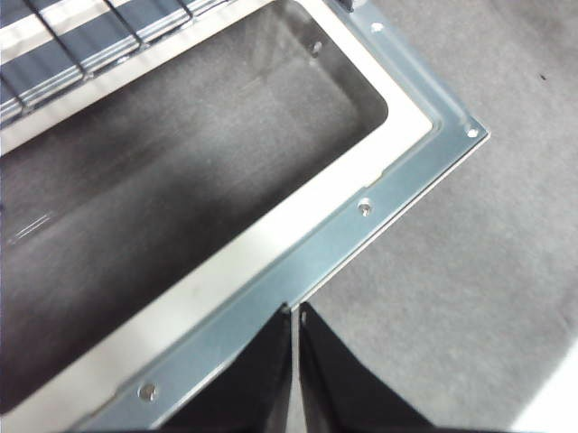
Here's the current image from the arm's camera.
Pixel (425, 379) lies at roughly 0.222 metres from the camera.
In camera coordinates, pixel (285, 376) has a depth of 0.097 metres.
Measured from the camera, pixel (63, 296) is 0.199 metres away.
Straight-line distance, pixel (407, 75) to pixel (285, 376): 0.183 metres.
